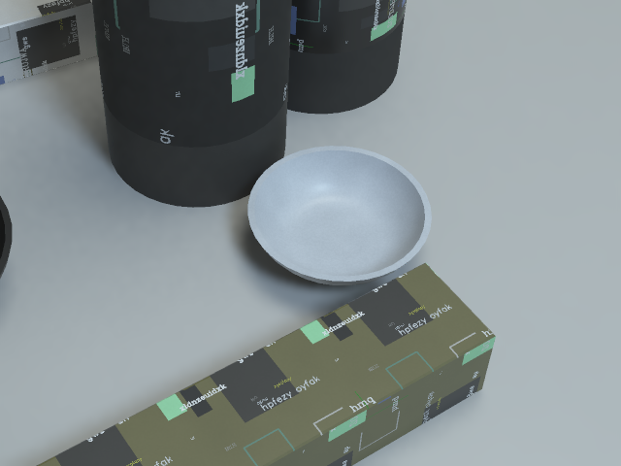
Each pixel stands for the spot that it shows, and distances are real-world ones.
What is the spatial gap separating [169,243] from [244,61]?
96mm

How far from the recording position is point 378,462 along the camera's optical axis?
1.627 feet

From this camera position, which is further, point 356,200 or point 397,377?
point 356,200

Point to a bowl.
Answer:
(339,215)

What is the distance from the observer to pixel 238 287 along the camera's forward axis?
55.3cm

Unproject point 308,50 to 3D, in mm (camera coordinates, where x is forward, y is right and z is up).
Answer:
(600, -1, 89)

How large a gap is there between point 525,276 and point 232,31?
0.577ft

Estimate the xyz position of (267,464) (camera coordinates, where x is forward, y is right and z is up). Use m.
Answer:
(0.449, -0.016, -0.085)

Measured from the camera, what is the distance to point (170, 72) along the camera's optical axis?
0.52 meters

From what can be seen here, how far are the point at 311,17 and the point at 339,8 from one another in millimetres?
14

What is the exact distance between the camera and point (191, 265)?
56.0 cm

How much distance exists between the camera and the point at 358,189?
0.59 metres

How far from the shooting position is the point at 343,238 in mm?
570

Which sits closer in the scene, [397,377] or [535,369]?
[397,377]

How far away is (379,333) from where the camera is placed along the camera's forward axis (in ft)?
1.61

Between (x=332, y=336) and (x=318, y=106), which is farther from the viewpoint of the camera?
(x=318, y=106)

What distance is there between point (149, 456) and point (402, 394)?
0.10 meters

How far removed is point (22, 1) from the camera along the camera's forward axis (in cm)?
62.3
